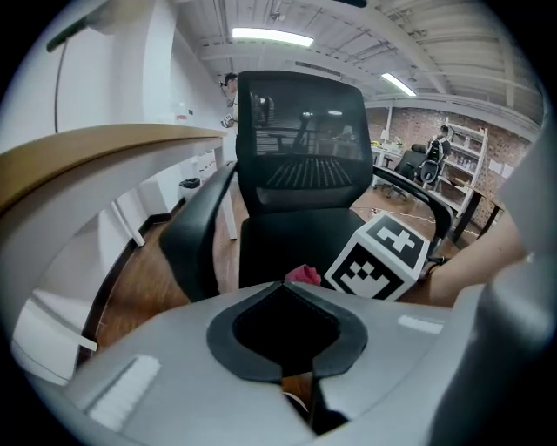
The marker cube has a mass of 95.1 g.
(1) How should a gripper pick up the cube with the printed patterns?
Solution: Grip it gently on two opposite faces, taking care not to scratch or crease the printed patterns.
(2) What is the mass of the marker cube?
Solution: The marker cube has a mass of 95.1 g.
(3) depth of point (x=188, y=173)
Report lengths in mm.
Solution: The camera is 1555 mm from point (x=188, y=173).
(4) is point (x=280, y=223) nearer to camera compared to point (x=386, y=210)
Solution: yes
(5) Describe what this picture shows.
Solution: A wide-angle view from a gripper shows a black mesh-backed office chair with a cube bearing black-and-white marker patterns and a small reddish piece of fabric near its seat, in an office with a wooden floor, desks, shelves and people in the background.
(6) camera to the cloth at (x=303, y=273) distance pls
Report lengths in mm.
Solution: The camera is 238 mm from the cloth at (x=303, y=273).
(7) how far point (x=235, y=192) from the cloth at (x=303, y=273)
Report lengths in mm.
Solution: Straight line: 1814 mm.
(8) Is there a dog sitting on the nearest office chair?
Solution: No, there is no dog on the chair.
